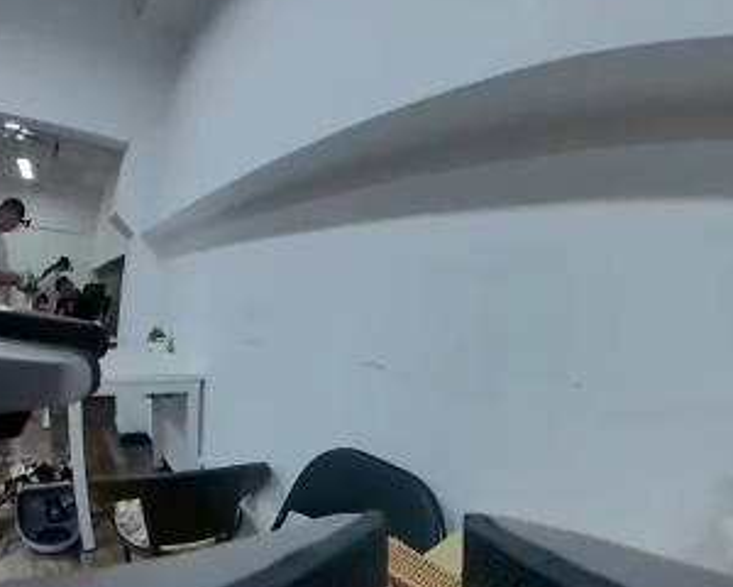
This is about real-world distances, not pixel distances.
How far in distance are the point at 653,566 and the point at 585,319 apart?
546 millimetres

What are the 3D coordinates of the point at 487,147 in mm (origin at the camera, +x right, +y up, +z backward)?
(238, 304, -715)

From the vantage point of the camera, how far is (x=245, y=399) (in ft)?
4.224

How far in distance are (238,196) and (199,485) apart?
1012 mm

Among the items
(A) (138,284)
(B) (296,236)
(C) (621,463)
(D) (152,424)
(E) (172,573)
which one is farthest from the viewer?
(A) (138,284)

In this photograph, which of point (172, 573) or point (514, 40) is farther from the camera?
point (514, 40)

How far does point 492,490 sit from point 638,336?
14.66 inches

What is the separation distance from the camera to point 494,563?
0.253 feet

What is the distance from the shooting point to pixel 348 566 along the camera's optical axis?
0.078 m

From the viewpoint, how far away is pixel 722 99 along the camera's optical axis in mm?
381

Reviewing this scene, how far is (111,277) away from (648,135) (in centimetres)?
519.8

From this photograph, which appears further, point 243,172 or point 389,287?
point 243,172

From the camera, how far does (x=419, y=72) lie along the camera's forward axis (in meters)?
0.646

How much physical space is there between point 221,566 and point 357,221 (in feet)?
3.073

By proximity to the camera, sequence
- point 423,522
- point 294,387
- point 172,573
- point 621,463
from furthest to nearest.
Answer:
point 294,387
point 423,522
point 621,463
point 172,573

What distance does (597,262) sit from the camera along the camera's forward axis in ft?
1.713

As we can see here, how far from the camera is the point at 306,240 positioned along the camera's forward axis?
1.136 metres

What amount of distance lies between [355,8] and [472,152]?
0.530 metres

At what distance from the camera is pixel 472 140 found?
29.05 inches

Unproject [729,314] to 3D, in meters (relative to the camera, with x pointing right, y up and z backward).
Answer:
(0.497, -0.013, -0.365)

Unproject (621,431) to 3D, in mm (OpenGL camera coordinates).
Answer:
(380, -202, -444)

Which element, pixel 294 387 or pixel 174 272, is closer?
pixel 294 387

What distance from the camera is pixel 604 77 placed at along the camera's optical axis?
0.448m
